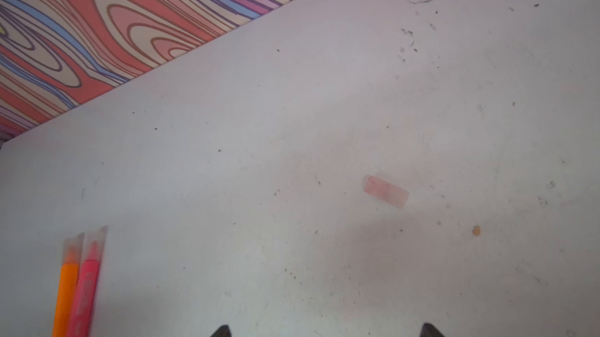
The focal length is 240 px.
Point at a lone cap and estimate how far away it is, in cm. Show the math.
Location: (385, 191)
Edge pixels: (364, 182), (406, 201)
Apparent size = sqrt((406 - 364)^2 + (201 - 182)^2) = 46 px
Actual size ≈ 4.3 cm
Depth = focal length * actual size / apparent size = 240 * 4.3 / 46 = 22.4 cm
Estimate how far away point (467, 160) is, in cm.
21.1
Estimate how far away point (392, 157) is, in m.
0.235
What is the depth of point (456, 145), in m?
0.219
